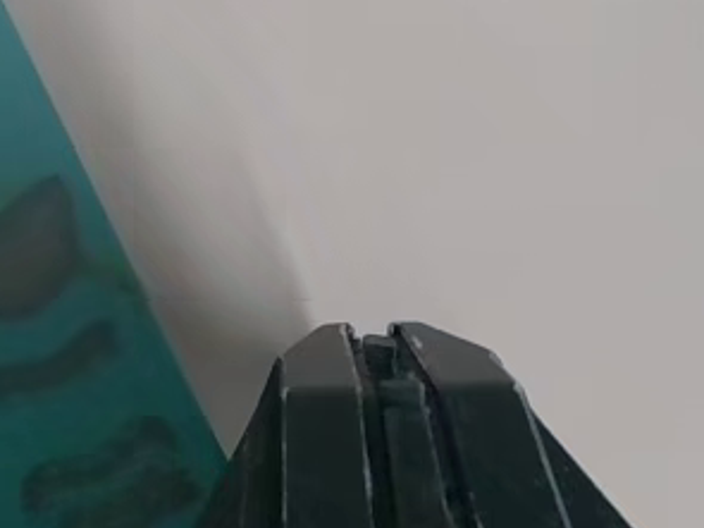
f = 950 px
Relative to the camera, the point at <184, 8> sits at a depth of 16.8 centimetres.
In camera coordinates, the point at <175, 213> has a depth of 14.1 centimetres.
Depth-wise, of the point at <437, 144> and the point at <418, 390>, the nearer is the point at <418, 390>.
